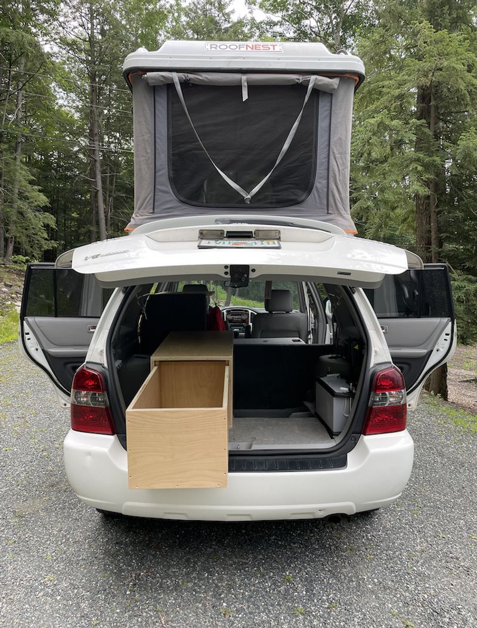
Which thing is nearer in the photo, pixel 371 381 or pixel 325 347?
pixel 371 381

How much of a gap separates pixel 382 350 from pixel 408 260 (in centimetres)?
67

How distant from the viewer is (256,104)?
11.8ft

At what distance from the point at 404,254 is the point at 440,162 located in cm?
463

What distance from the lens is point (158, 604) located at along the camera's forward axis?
2131mm

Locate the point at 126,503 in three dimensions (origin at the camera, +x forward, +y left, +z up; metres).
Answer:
(2.17, 0.55, -0.93)

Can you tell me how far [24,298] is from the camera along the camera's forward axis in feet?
11.3

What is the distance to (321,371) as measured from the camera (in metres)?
3.29

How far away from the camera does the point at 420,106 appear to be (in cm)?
636

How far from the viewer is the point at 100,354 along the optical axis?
7.74ft

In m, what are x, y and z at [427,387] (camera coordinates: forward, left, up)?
(7.29, -3.13, -1.22)

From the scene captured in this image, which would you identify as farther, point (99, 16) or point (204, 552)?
point (99, 16)

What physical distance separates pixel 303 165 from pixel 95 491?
289 cm

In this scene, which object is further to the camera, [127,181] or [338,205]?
[127,181]

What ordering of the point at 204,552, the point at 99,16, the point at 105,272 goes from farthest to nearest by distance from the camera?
the point at 99,16, the point at 204,552, the point at 105,272

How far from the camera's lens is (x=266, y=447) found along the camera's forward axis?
2.36m

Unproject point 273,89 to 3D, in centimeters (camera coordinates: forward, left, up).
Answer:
(357, -29, 183)

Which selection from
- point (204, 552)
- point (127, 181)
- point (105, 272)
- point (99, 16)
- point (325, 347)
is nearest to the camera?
point (105, 272)

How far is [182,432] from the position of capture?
6.59 feet

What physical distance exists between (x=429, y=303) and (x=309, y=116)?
5.99 feet

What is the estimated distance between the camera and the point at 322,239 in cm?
221

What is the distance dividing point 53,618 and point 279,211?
3.00 m

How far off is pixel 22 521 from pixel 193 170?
113 inches
